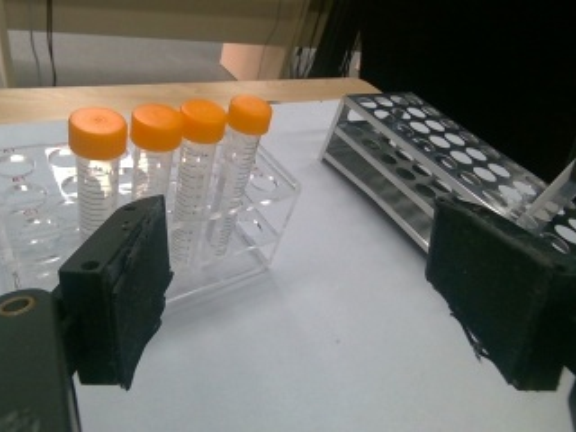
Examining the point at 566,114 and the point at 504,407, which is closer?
the point at 504,407

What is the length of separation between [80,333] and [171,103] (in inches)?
16.88

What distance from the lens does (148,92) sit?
17.97 inches

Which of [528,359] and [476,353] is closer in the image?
[528,359]

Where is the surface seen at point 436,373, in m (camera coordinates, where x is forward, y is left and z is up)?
(0.253, -0.093, -0.100)

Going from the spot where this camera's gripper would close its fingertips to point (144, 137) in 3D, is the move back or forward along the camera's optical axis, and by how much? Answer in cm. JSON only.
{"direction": "forward", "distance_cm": 3.7}

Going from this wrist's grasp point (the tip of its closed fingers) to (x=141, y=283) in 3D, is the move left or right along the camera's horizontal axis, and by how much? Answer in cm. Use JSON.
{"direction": "left", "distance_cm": 3.1}

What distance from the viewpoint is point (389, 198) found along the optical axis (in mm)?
350

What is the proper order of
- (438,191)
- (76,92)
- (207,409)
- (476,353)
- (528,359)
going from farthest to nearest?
(76,92) → (438,191) → (476,353) → (207,409) → (528,359)

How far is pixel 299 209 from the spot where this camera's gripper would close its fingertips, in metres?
0.227

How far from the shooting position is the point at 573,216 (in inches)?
11.95

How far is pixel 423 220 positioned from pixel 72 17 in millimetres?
1412

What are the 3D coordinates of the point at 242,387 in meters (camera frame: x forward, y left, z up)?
(0.207, 0.025, -0.092)

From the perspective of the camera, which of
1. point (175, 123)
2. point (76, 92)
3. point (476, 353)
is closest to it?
point (175, 123)

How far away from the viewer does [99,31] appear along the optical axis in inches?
52.46

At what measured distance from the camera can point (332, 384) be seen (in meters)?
0.225

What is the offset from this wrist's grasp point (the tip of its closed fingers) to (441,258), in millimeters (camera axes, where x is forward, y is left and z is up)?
(-15, -35, -8)

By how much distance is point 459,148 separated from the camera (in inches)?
13.44

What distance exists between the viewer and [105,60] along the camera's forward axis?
1946 mm

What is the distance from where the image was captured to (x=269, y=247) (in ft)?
0.953

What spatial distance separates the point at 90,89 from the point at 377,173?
1.073 feet

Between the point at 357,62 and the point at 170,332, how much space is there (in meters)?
1.542

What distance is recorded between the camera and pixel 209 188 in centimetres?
19.5

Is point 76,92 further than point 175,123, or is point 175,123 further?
point 76,92

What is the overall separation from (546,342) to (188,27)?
1670mm

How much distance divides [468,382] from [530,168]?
39.74 inches

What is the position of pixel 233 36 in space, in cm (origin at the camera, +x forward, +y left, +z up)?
(161.8, 23.1, 74.9)
